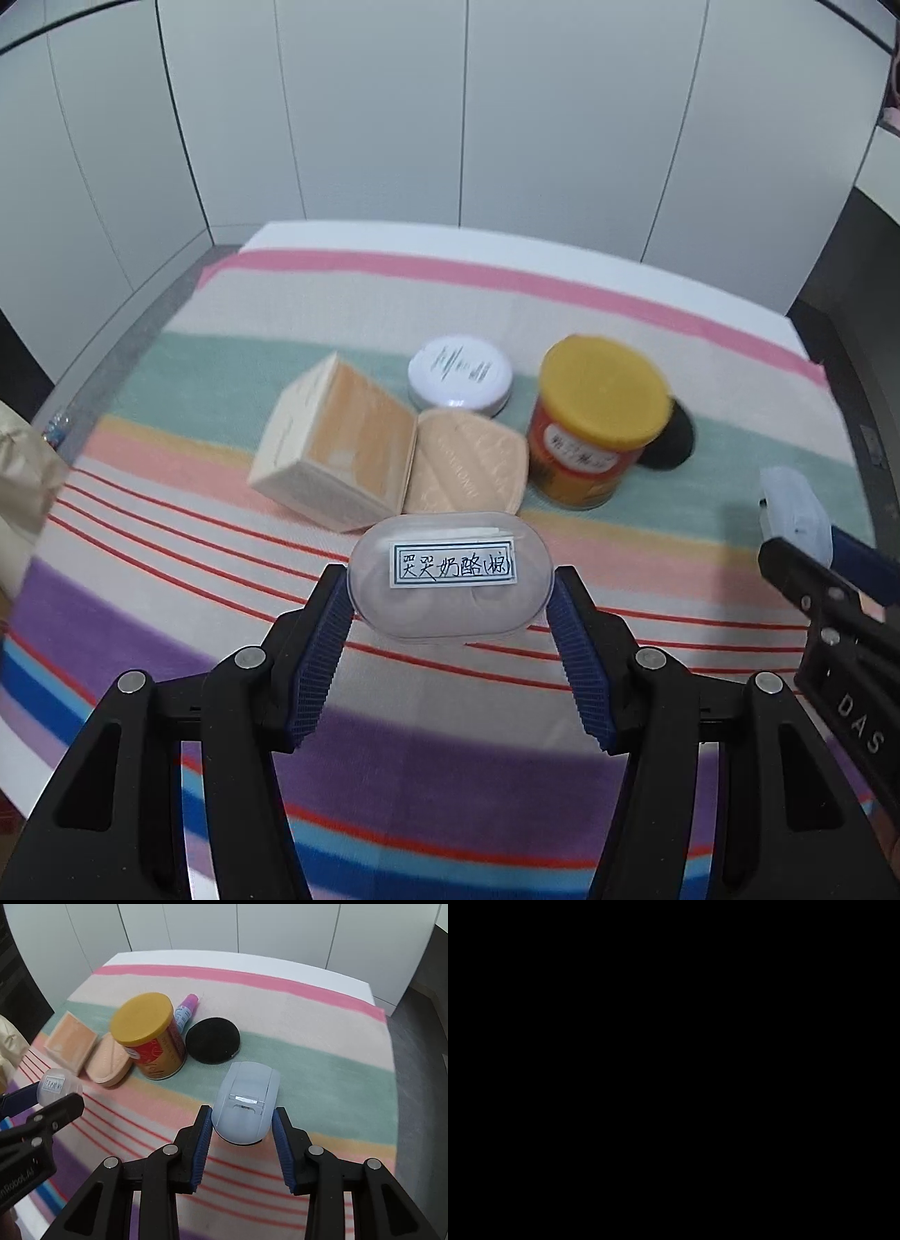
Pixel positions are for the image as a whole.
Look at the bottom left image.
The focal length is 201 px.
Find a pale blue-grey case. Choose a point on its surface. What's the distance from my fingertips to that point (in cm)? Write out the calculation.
Where the fingertips would meet: pixel (241, 1115), depth ≈ 12.9 cm
Pale blue-grey case: pixel (245, 1103), depth ≈ 12.1 cm
Forward = object depth - fingertip depth = 12.1 - 12.9 = -0.8 cm
Right of the fingertips ≈ 0.2 cm
Down from the fingertips ≈ -1.0 cm
Distance = sqrt(forward^2 + right^2 + down^2) = sqrt((-0.8)^2 + 0.2^2 + (-1.0)^2) = 1.3 cm
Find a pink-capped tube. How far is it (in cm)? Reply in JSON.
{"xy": [185, 1012], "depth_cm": 21.2}
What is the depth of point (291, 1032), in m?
0.211
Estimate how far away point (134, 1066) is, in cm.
19.2
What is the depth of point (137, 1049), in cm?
14.1
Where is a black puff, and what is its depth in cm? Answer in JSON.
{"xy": [213, 1041], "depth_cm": 19.7}
